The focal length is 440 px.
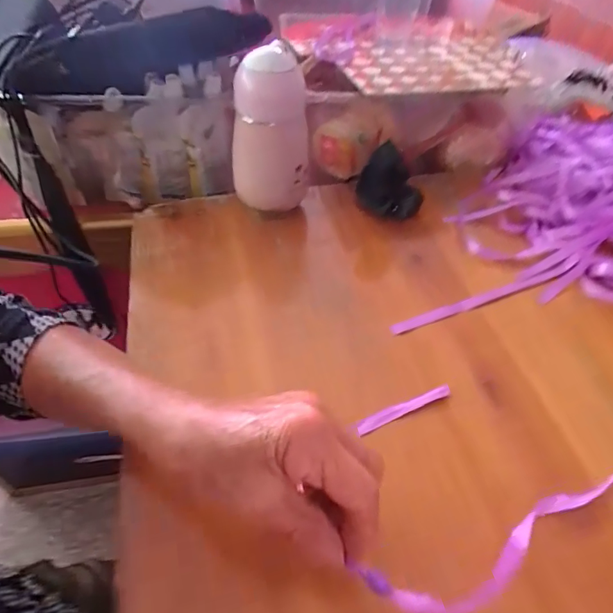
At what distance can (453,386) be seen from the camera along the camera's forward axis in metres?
0.332

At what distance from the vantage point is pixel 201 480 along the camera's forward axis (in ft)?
0.668

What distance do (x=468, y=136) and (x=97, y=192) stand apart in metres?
0.460

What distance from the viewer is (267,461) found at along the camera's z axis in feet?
0.647

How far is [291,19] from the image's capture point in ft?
2.036

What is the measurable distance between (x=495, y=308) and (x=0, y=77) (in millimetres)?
514

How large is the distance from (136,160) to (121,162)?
0.058 ft

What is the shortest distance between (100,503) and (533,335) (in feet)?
3.222

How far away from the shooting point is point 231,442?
0.200m

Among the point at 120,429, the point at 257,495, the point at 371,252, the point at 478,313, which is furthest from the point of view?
the point at 371,252

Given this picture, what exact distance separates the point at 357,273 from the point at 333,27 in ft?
1.123

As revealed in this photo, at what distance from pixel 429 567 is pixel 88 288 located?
48.2 centimetres

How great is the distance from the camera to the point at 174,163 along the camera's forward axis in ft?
1.674

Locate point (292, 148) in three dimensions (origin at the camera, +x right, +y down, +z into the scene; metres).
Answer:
(-0.014, -0.151, 0.426)

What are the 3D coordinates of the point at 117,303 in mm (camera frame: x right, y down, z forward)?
(-236, -3, 557)

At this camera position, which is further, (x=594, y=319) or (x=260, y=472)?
(x=594, y=319)

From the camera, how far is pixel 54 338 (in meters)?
0.276

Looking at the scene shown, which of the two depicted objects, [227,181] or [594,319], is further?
[227,181]

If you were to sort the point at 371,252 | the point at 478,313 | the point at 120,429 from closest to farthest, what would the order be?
the point at 120,429
the point at 478,313
the point at 371,252

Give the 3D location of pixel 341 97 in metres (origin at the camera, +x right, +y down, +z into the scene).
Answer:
(0.038, -0.225, 0.480)

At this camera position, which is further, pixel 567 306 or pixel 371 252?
pixel 371 252

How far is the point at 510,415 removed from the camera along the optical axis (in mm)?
327

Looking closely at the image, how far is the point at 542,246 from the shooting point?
0.435 metres
